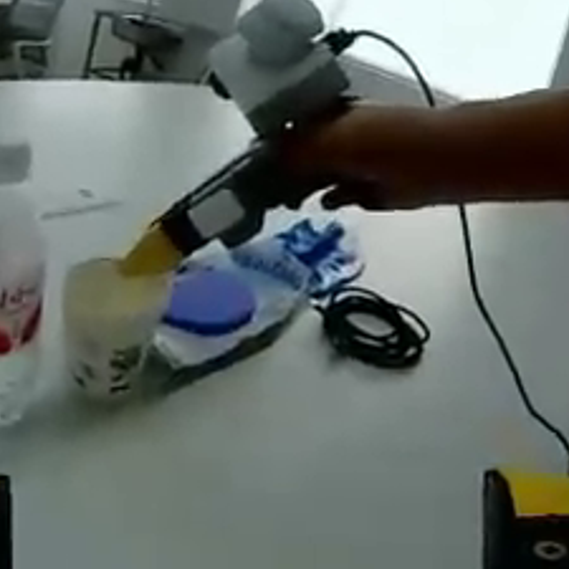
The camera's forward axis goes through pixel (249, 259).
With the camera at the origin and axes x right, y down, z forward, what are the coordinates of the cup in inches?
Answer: (-3.1, 1.6, 12.0)
